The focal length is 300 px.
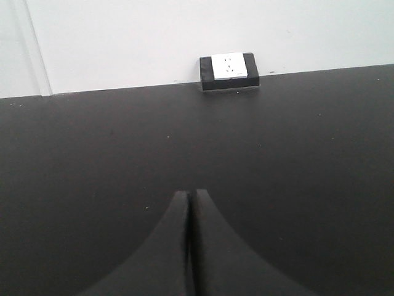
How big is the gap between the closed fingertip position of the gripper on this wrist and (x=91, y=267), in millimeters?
222

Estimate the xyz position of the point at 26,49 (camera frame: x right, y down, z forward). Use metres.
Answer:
(-0.426, -0.223, 0.797)

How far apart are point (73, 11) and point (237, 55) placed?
432 millimetres

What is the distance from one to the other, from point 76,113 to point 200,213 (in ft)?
2.152

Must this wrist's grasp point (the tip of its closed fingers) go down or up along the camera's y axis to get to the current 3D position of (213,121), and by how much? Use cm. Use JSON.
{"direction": "up", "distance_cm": 5.6}

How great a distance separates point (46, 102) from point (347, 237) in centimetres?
74.1

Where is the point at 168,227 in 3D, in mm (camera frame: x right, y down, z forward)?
(-6, 27, 87)

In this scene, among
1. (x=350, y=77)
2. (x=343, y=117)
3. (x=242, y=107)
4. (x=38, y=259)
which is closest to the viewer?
(x=38, y=259)

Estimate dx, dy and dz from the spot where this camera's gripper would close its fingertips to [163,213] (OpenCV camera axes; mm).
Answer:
(-32, 64, 241)

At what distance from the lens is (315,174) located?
40.6 cm

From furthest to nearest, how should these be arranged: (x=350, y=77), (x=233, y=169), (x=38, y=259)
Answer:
(x=350, y=77) → (x=233, y=169) → (x=38, y=259)

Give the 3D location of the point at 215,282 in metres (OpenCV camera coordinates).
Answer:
(0.005, 0.030, 0.062)

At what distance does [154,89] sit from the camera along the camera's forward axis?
32.26 inches

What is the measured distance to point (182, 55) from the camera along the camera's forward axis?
0.827m

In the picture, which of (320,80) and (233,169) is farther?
(320,80)

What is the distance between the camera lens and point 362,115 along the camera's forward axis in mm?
561

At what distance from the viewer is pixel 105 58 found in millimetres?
821

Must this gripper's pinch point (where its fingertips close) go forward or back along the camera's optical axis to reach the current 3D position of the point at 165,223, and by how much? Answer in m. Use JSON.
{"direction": "back", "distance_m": 0.030}

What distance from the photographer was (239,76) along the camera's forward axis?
766mm

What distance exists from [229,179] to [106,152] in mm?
223

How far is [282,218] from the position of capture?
1.103ft

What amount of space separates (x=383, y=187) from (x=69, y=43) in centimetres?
76.2

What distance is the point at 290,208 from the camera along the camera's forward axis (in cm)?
35.0

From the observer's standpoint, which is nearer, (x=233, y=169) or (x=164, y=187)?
(x=164, y=187)

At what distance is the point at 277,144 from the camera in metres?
0.488

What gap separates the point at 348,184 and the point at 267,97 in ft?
1.133

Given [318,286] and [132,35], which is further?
[132,35]
